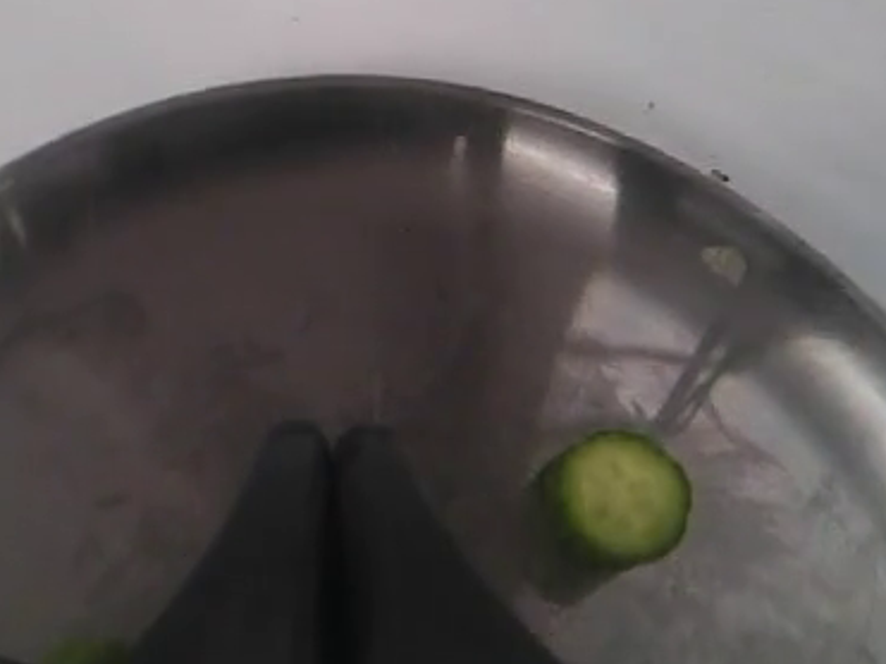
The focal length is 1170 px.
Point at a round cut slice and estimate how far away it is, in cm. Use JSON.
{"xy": [612, 498], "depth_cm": 21.5}
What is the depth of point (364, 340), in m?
0.23
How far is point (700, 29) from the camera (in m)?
0.30
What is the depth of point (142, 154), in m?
0.22
